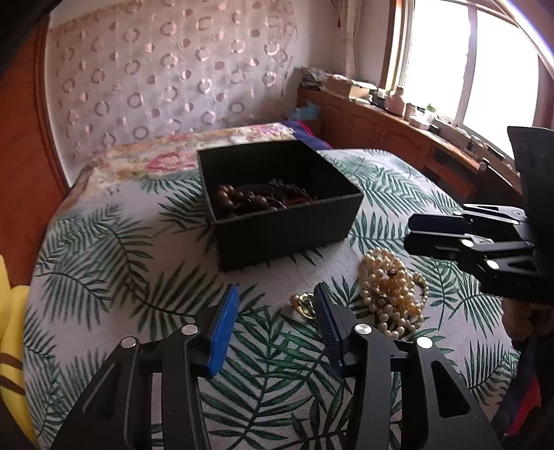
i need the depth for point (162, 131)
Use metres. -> ~1.567 m
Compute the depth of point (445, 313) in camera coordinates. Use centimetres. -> ~14.8 cm
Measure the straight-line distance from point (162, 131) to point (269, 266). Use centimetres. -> ~198.3 cm
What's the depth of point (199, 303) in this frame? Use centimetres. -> ~14.9 cm
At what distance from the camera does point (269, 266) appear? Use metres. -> ~0.179 m
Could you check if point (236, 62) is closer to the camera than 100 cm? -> no
